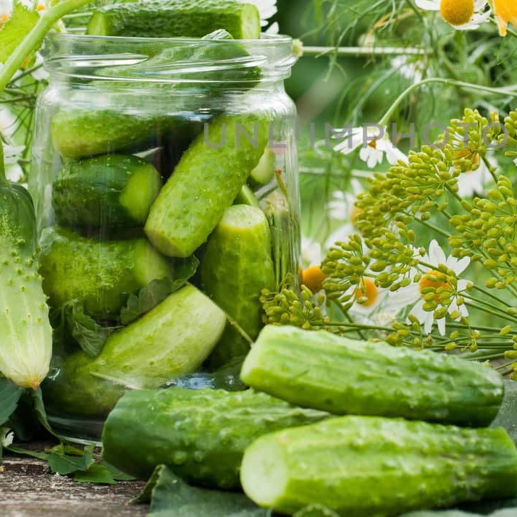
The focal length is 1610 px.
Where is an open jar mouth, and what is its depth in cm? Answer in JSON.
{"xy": [165, 59], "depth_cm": 59.6}
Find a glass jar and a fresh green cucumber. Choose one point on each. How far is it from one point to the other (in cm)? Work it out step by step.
Glass jar: at (158, 211), depth: about 59.2 cm
Fresh green cucumber: at (371, 378), depth: about 54.2 cm
Difference across the image: about 9.5 cm
Depth difference = 59.2 - 54.2 = 5.0 cm
Distance = sqrt(difference across the image^2 + depth difference^2) = sqrt(9.5^2 + 5.0^2) = 10.7 cm
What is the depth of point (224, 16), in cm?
62.3
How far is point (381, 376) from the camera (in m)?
0.544
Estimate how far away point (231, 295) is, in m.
0.602
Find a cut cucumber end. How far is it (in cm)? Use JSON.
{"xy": [265, 472], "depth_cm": 51.7}
